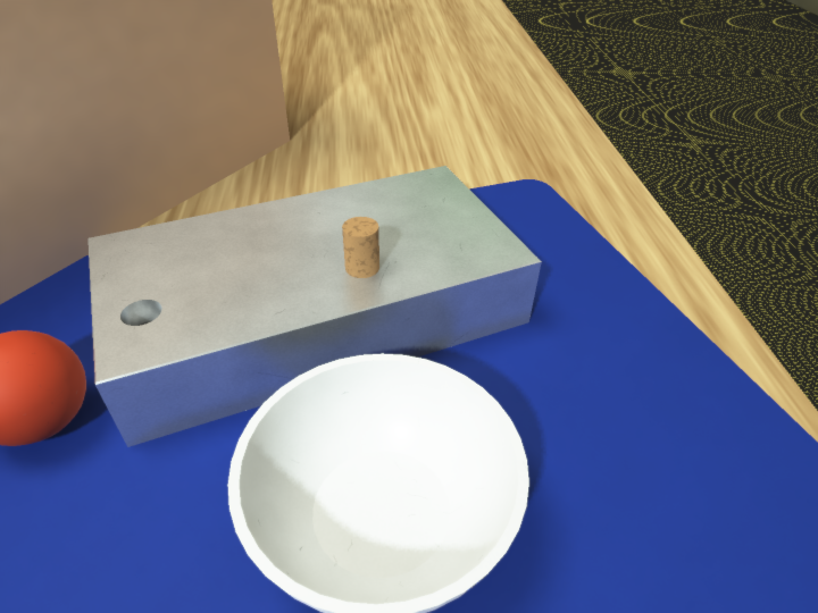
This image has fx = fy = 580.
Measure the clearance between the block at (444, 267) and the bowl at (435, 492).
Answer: 1.7 cm.
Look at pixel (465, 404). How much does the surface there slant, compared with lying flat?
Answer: 71 deg.
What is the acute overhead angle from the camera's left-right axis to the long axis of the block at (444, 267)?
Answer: 24 deg.
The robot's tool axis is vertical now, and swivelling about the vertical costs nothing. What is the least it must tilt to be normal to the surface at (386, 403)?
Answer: 57 deg.
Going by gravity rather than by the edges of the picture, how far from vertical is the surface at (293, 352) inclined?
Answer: 0 deg.
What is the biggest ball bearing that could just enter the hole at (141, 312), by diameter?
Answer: 1.4 cm.
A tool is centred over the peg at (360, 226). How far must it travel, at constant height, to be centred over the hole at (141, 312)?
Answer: 8.4 cm.
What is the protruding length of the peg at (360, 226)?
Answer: 2.0 cm.
